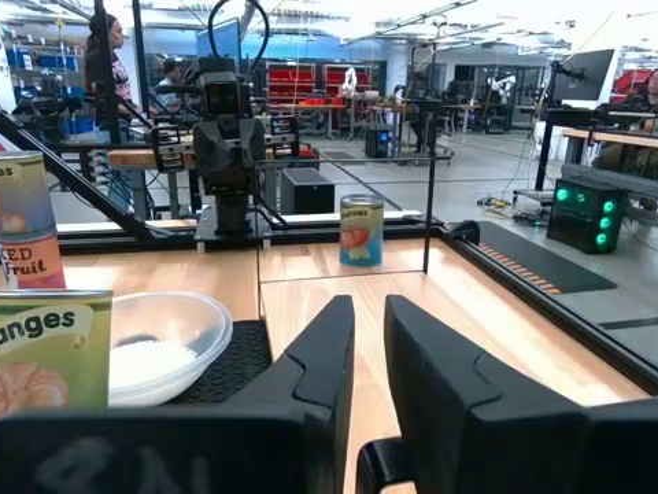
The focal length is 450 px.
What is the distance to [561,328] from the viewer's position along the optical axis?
0.50m

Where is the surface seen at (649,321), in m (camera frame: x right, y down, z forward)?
(1.738, 0.405, 2.387)

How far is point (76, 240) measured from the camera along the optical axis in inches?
28.69

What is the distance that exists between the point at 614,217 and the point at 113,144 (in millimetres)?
3636

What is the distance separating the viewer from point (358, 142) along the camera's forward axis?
5275mm

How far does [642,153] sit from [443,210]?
167.1cm

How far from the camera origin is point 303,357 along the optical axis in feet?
0.24

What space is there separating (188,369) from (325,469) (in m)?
0.29

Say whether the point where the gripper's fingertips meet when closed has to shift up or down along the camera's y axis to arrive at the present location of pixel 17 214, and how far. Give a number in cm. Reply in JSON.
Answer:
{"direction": "up", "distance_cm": 5.6}

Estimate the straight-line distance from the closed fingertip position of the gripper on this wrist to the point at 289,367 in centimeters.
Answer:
4.3

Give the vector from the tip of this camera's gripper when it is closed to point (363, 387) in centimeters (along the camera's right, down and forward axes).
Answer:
(1.5, 8.5, 21.8)

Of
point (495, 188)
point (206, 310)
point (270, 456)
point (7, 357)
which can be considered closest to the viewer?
point (270, 456)

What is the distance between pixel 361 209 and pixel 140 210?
66.21 inches

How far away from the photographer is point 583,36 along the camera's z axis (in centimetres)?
410.5

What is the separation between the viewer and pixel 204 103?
56.9 centimetres

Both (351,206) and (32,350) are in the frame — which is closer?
(32,350)

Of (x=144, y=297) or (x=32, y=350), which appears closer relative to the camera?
(x=32, y=350)

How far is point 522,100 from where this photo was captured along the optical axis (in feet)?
16.10

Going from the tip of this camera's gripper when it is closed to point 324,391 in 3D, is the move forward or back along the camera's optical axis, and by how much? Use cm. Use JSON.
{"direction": "back", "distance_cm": 4.7}

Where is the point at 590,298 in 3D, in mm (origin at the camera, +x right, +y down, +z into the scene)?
(1586, 312, 2678)

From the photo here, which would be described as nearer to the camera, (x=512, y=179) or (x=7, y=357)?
(x=7, y=357)

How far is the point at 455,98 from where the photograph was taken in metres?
4.78

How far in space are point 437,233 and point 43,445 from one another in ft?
2.65

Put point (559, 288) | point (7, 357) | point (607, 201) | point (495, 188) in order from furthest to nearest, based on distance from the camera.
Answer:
point (495, 188)
point (607, 201)
point (559, 288)
point (7, 357)

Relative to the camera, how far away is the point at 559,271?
122.90 inches

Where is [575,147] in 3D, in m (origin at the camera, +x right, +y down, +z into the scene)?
(2.157, -0.871, 3.864)

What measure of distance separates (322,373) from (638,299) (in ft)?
10.51
